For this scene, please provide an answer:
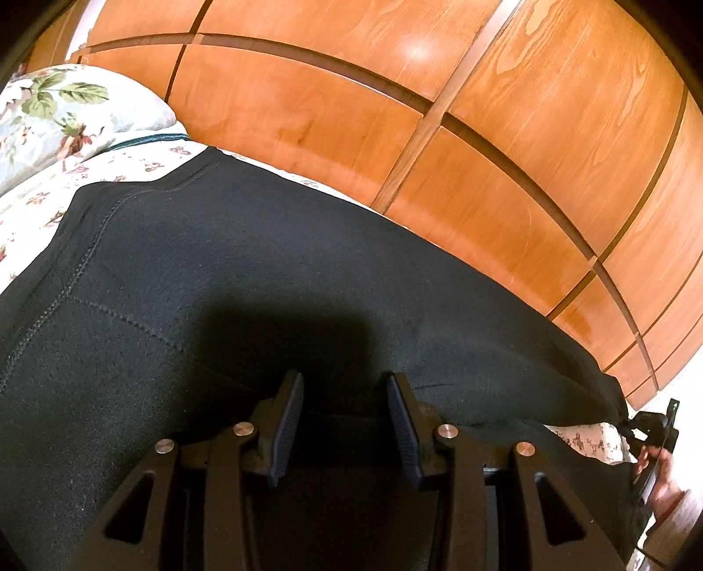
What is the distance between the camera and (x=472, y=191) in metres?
0.32

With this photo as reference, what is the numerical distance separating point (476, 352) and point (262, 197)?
19.3 centimetres

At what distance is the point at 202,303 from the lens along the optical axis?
11.5 cm

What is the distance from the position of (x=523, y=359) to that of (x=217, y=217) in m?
0.26

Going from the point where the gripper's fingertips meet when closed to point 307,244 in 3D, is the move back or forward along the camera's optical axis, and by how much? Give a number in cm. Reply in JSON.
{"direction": "forward", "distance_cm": 3.9}

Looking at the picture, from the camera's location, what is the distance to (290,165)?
1.093 ft

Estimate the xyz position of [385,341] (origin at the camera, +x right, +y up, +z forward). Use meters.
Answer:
(0.022, -0.022, 0.148)

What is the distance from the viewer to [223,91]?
26.3 cm

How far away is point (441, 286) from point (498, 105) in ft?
0.89

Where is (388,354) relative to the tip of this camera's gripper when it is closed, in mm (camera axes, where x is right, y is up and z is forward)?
(24, 6, 13)

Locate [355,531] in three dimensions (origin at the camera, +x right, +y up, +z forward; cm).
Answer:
(0.4, -9.0, 7.7)

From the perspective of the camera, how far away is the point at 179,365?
0.09 metres

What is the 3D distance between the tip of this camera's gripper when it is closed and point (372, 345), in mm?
22

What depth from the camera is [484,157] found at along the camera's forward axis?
286 millimetres

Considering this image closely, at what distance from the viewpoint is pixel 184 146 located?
23.7cm

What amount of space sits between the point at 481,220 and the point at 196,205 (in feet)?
1.17

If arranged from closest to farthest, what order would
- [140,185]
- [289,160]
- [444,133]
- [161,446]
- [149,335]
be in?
[161,446] → [149,335] → [140,185] → [444,133] → [289,160]

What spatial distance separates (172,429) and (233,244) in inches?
4.16

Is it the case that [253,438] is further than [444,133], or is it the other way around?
[444,133]

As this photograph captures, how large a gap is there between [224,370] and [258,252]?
0.243 feet

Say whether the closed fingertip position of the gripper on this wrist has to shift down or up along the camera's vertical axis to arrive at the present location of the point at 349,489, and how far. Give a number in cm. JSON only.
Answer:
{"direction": "down", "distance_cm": 4.4}

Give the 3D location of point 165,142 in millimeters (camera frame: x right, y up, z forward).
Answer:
(-216, 190, 225)

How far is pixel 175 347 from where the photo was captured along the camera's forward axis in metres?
0.10

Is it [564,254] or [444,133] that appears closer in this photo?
[444,133]

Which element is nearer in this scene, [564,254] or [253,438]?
[253,438]

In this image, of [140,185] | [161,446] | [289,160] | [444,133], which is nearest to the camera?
[161,446]

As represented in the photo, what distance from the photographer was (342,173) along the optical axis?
0.33 m
